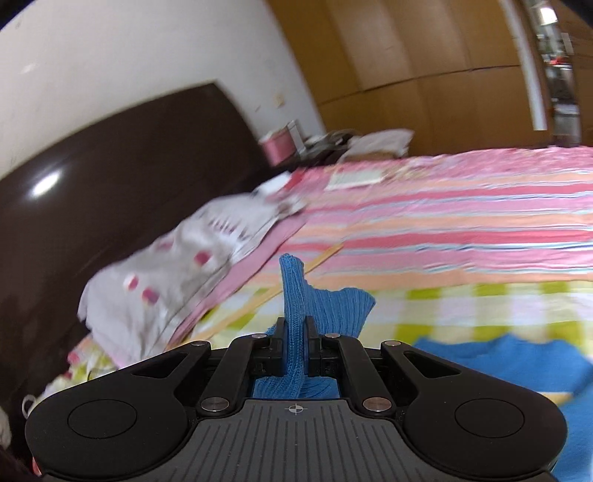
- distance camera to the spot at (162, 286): 54.7 cm
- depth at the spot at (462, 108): 147.3 cm
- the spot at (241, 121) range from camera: 124.9 cm
